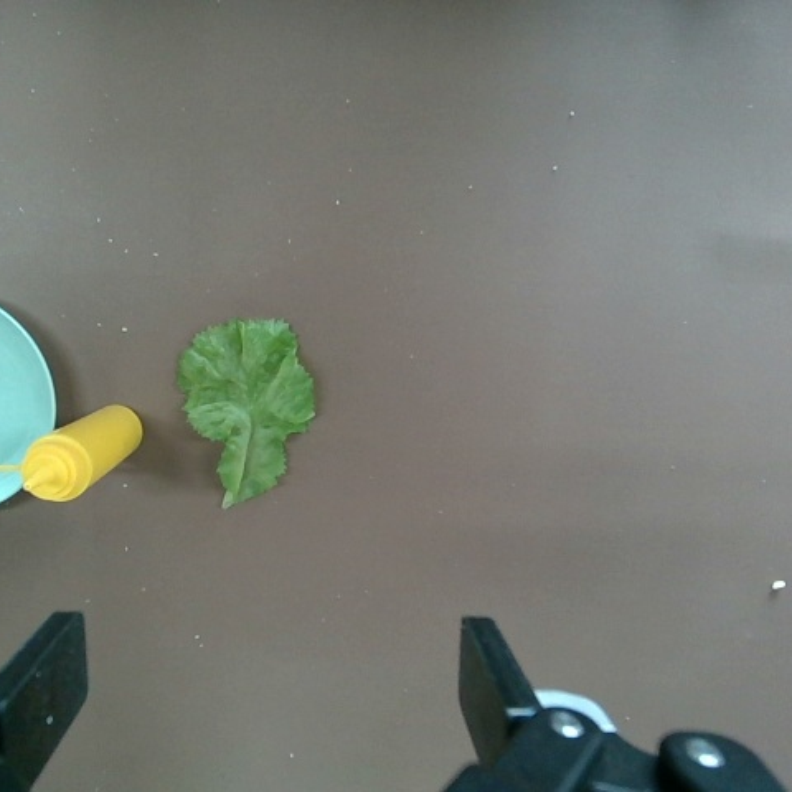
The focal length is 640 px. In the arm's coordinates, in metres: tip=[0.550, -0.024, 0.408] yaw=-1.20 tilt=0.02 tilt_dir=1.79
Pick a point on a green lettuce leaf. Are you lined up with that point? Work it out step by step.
Green lettuce leaf: pixel (245, 383)
Where the gripper would land: (316, 414)
Offset right in the picture ≈ -0.060 m
Offset up in the picture ≈ 0.030 m
Picture right, in the arm's axes = (cos(yaw), sin(yaw)) = (cos(-1.20), sin(-1.20)) = (0.362, -0.932)
Picture up, in the arm's axes = (-sin(yaw), cos(yaw)) = (0.932, 0.362)
Move = offset right · picture right + offset up · picture up = -0.060 · (0.362, -0.932) + 0.030 · (0.932, 0.362) = (0.006, 0.067) m
New position = tip + move = (0.550, -0.024) + (0.006, 0.067) = (0.556, 0.043) m
Length of the move = √(0.006² + 0.067²) = 0.067 m
Lined up (within 0.02 m)? 0.067 ≥ 0.02, so no
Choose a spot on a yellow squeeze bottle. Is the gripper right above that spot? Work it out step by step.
Yellow squeeze bottle: pixel (65, 461)
Where the gripper would land: (316, 414)
Offset right in the picture ≈ -0.165 m
Offset up in the picture ≈ -0.009 m
Picture right, in the arm's axes = (cos(yaw), sin(yaw)) = (cos(-1.20), sin(-1.20)) = (0.362, -0.932)
Picture up, in the arm's axes = (-sin(yaw), cos(yaw)) = (0.932, 0.362)
Move = offset right · picture right + offset up · picture up = -0.165 · (0.362, -0.932) + (-0.009) · (0.932, 0.362) = (-0.068, 0.151) m
New position = tip + move = (0.550, -0.024) + (-0.068, 0.151) = (0.482, 0.127) m
Length of the move = √((-0.068)² + 0.151²) = 0.166 m
Lined up (within 0.02 m)? 0.166 ≥ 0.02, so no
